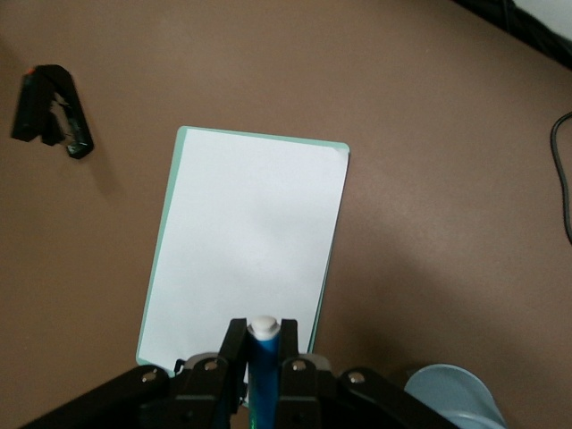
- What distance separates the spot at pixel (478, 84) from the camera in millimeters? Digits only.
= 336
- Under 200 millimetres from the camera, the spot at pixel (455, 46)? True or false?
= False.
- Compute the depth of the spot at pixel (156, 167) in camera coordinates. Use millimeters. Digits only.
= 450
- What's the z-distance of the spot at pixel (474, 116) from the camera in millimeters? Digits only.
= 335
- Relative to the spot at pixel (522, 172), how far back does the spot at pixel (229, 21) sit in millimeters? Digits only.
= 112
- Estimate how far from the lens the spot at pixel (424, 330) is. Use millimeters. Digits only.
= 336
